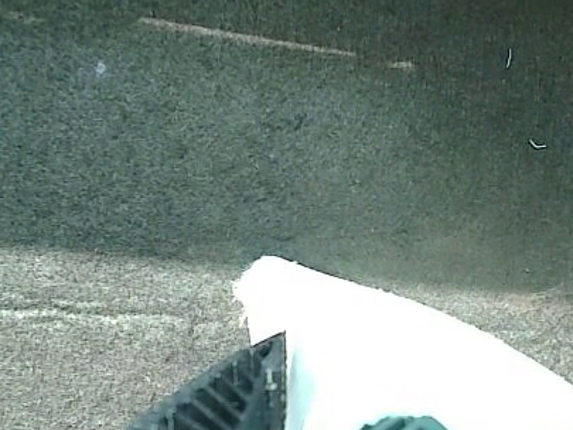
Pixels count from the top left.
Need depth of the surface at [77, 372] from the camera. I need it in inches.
9.2 in.

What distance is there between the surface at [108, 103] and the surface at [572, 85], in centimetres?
16.3 cm.

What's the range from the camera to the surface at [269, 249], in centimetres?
23.2 cm.

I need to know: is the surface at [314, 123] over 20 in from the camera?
No.

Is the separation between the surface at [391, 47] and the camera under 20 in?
Yes.

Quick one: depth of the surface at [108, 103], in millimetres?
223 mm.

